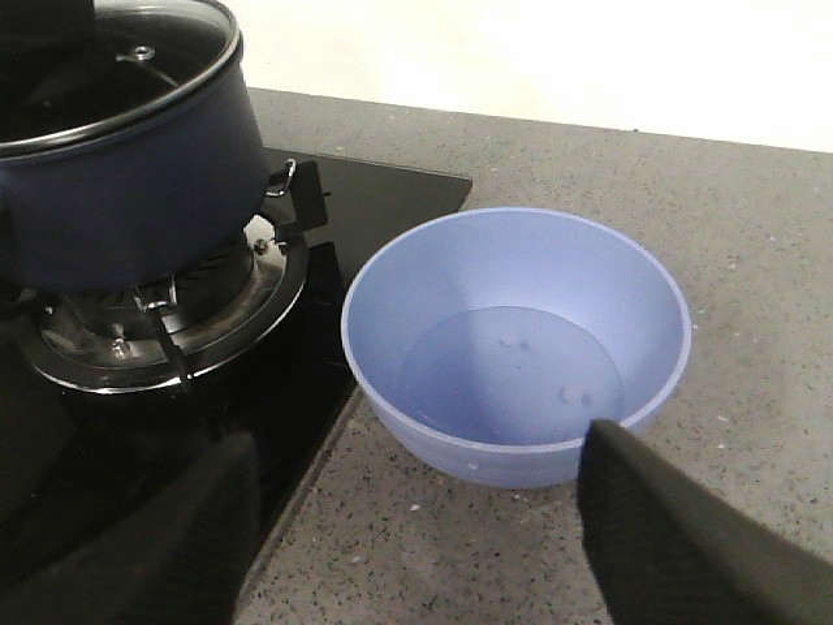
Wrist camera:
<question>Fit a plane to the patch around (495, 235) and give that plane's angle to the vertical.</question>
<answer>Roughly 23 deg.</answer>
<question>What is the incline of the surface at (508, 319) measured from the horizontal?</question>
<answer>Roughly 16 deg.</answer>
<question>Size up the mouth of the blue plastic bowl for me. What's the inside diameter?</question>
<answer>Roughly 5.6 inches.</answer>
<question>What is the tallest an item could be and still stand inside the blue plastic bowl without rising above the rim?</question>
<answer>Roughly 2.4 inches.</answer>
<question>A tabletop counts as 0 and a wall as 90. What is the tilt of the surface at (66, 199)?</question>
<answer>Roughly 86 deg.</answer>
